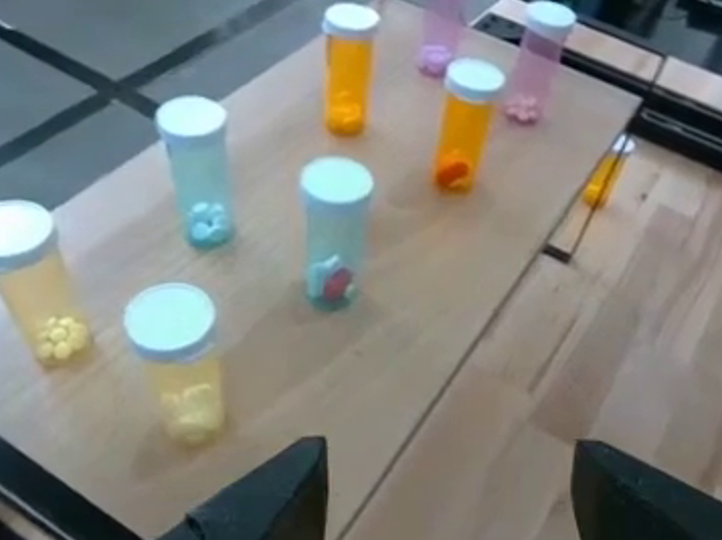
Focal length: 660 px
(1) To make the pink bottle @ column 549, row 19's bounding box enclose the white cap @ column 170, row 314 as well, do you extend it on the right or left side?
Solution: left
(2) Sweeping a sheet leftward across the whole view, which ends up covered last: the pink bottle @ column 549, row 19 or the yellow medicine bottle @ column 9, row 229?
Solution: the yellow medicine bottle
(3) Treated as a south-up map, would the pink bottle @ column 549, row 19 lie to the south of the white cap @ column 170, row 314?
Solution: yes
(4) If you scatter-plot the objects' pixel coordinates on matplotlib's default y-up axes without inverting them, which of the white cap @ column 170, row 314 or the pink bottle @ column 549, row 19 is plotted lower?
Solution: the pink bottle
(5) An arm moving in from the image's left side grabs the first object it reaches horizontally. Which is it, the yellow medicine bottle @ column 9, row 229 or the white cap @ column 170, row 314?
Solution: the yellow medicine bottle
(6) Which would a lidar pulse from the camera bounce back from sooner: the pink bottle @ column 549, row 19 or the white cap @ column 170, row 314?
Solution: the white cap
